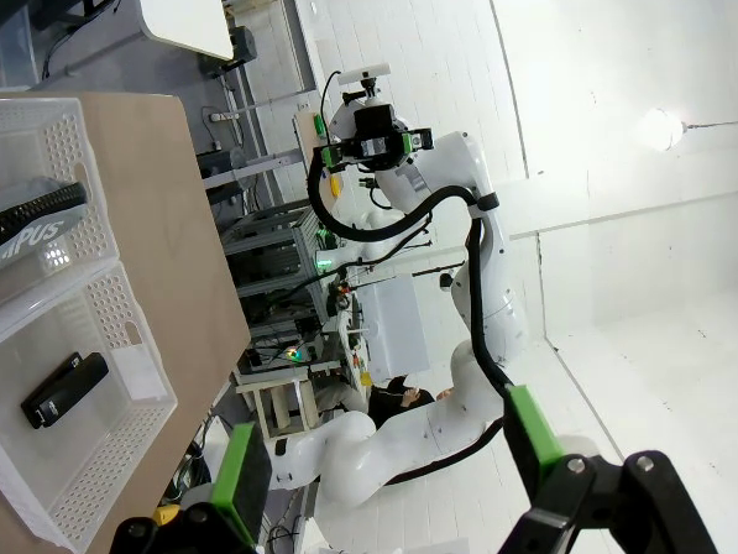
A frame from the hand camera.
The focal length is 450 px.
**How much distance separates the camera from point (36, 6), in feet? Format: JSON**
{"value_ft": 4}

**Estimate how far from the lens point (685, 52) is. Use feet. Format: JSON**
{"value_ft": 10}

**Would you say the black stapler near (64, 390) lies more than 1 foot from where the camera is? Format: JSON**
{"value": true}

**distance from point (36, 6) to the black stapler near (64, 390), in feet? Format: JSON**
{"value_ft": 6}

